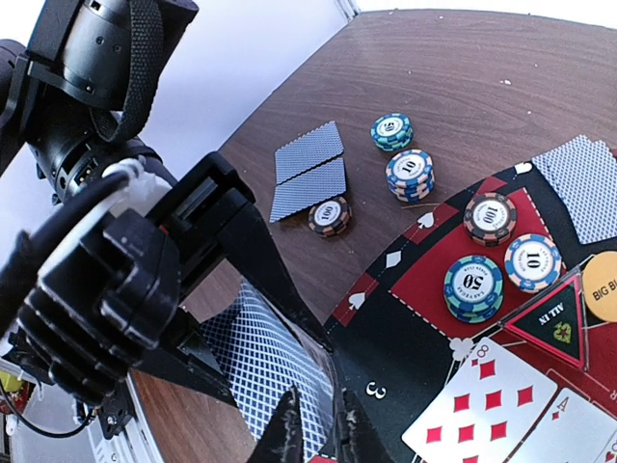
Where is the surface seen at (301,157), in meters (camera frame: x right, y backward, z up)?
(-0.014, -0.375, 0.083)

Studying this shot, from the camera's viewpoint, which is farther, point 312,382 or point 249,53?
point 249,53

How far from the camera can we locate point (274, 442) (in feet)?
0.21

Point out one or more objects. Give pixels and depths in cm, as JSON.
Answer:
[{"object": "top card", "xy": [261, 362], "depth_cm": 13.1}]

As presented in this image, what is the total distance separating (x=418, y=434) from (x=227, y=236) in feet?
0.55

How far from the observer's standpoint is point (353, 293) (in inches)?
9.82

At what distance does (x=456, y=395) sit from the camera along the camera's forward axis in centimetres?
17.2

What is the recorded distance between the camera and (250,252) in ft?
0.42

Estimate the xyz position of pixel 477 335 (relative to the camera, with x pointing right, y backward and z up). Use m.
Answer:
(0.107, -0.186, -0.069)

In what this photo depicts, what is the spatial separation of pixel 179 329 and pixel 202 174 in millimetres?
80

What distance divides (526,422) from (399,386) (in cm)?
8.8

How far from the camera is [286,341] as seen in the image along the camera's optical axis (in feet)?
0.44

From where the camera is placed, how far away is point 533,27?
0.30 metres

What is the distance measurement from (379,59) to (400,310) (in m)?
0.36

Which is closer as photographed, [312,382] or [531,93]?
[312,382]

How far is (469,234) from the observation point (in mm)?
220

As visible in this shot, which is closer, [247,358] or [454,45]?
[247,358]

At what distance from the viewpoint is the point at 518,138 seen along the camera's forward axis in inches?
9.62
